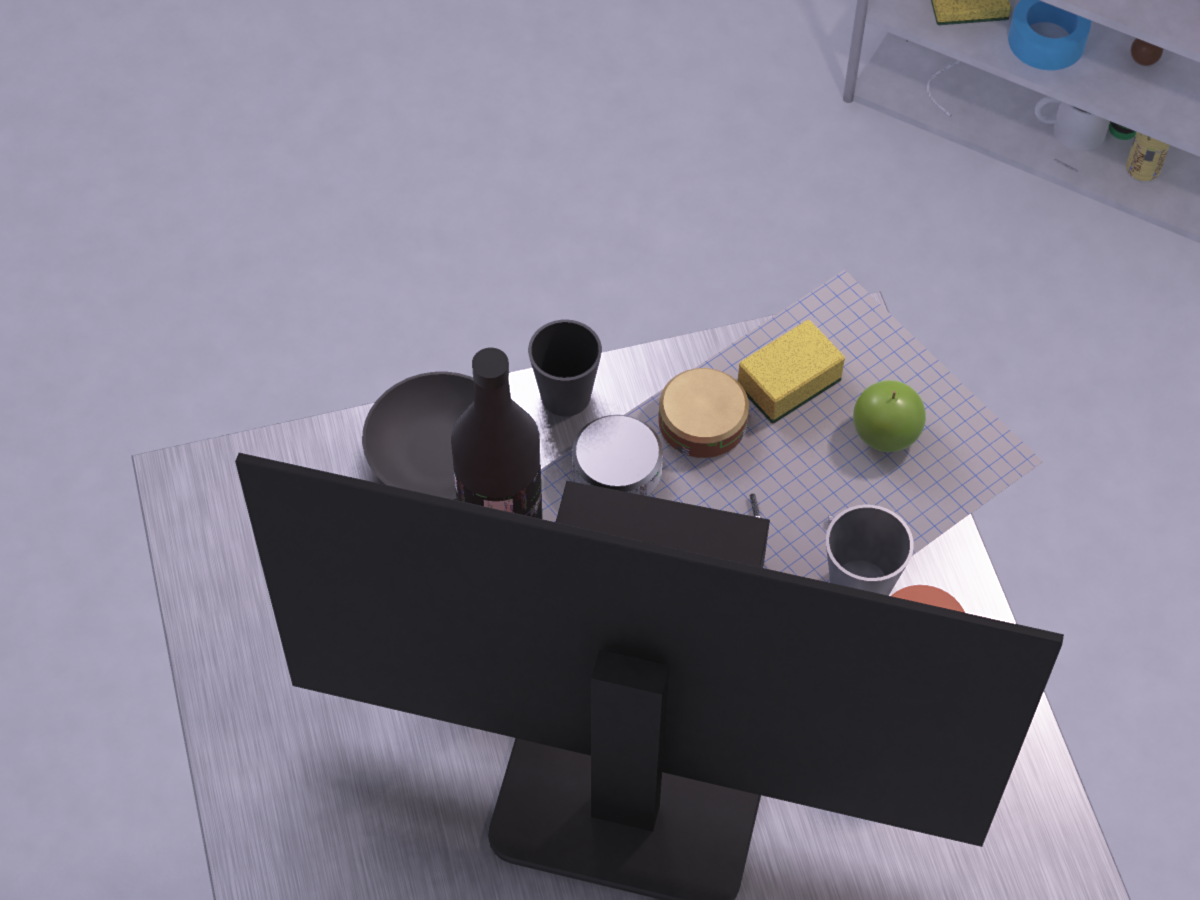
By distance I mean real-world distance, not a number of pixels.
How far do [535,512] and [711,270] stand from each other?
1.43 meters

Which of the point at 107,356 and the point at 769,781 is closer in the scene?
the point at 769,781

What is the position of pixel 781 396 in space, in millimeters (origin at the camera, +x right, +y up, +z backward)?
(171, 51, -2116)

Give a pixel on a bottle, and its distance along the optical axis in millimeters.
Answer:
[497,444], 1879 millimeters

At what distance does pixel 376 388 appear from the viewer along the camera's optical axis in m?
3.25

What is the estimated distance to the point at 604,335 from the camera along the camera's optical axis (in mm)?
3298

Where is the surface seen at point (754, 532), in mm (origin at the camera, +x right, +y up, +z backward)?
(137, -73, -1994)

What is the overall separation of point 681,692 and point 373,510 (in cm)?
29.6

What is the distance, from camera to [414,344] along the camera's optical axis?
10.789 ft

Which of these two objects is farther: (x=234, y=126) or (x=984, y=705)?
(x=234, y=126)

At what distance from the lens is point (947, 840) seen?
192.5cm

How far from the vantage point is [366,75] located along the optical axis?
3.56 metres

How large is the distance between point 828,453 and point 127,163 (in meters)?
1.70

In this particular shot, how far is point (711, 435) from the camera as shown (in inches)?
82.62

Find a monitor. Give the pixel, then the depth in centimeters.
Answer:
[642,678], 169.5 centimeters

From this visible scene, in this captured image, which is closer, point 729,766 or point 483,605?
point 483,605

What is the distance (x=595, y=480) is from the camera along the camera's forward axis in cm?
207.2

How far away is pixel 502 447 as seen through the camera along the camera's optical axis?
1882mm

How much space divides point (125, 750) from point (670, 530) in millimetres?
1216
